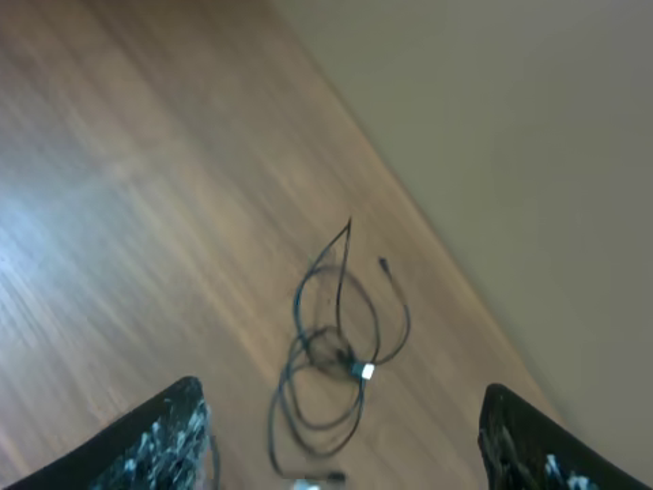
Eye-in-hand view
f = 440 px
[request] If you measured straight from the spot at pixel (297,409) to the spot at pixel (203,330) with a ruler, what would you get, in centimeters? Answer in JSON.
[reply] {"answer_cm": 13.7}
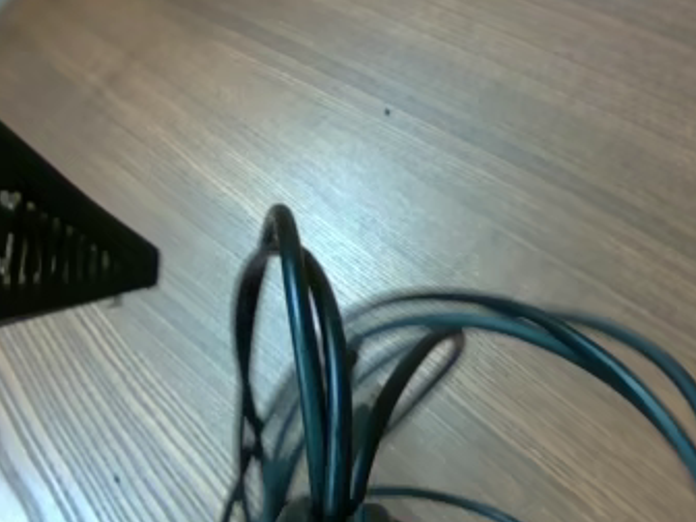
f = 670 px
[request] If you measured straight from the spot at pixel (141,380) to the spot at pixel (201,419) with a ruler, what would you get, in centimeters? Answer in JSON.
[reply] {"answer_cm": 5.7}
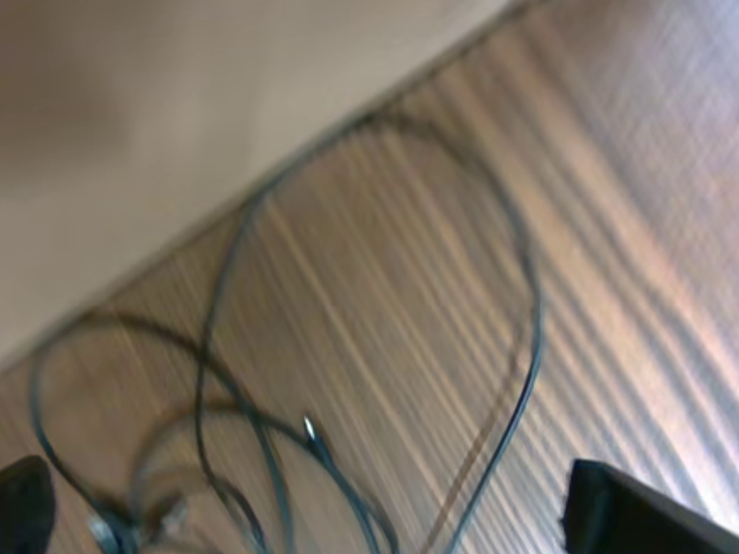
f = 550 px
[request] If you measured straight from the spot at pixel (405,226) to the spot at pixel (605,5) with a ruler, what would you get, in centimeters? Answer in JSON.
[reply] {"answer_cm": 12.1}
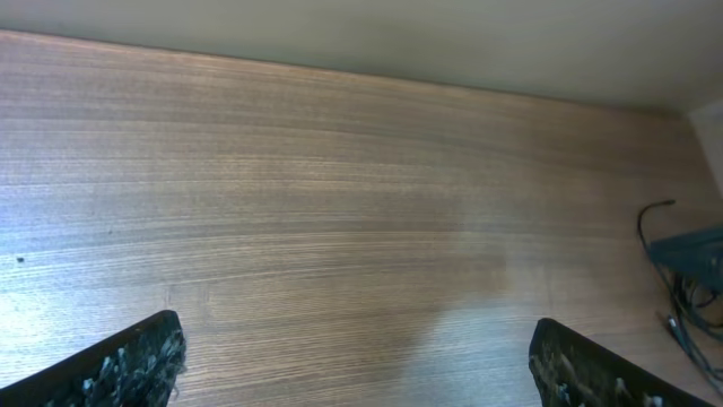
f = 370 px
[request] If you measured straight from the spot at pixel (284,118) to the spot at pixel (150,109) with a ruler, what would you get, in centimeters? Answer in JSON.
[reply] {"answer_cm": 15.1}
